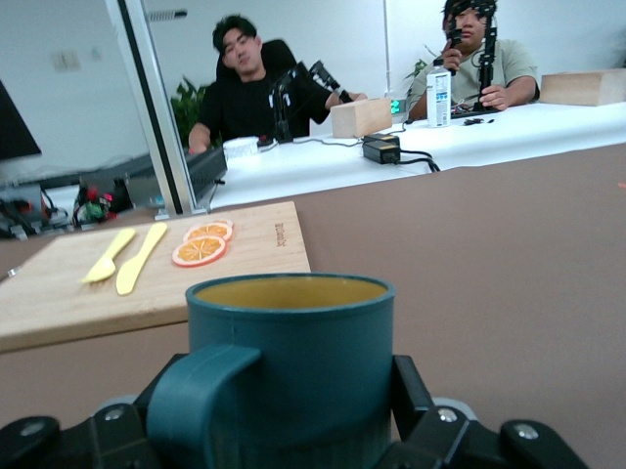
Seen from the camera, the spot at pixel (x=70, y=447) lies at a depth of 10cm.
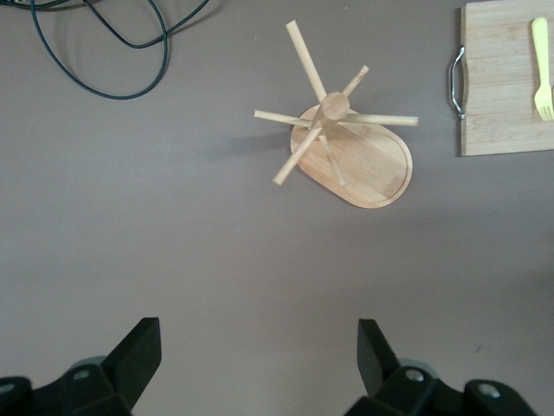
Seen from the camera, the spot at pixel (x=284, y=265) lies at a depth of 61cm.
